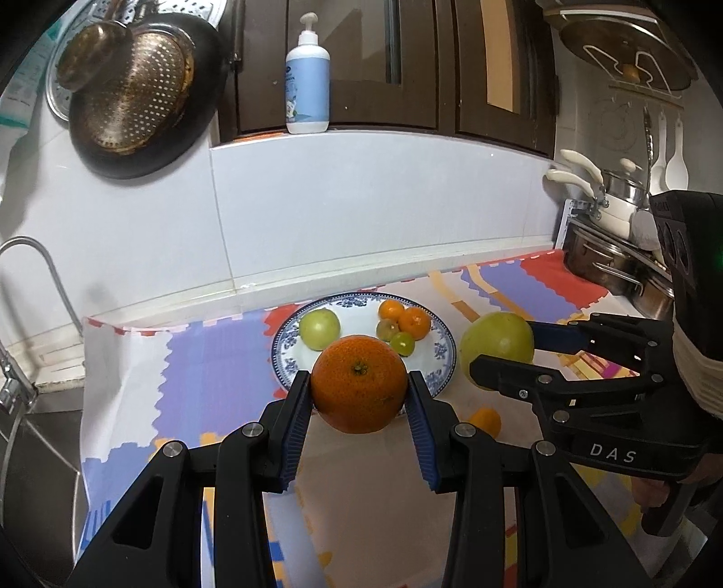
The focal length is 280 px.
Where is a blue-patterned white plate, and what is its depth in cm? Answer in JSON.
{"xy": [435, 354], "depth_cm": 31.3}
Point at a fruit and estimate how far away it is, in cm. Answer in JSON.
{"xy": [357, 382], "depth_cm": 10.0}
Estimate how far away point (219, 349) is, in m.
0.329
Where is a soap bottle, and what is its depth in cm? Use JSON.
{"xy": [312, 105], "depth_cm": 28.5}
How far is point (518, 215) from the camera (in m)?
0.497
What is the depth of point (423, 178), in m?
0.387
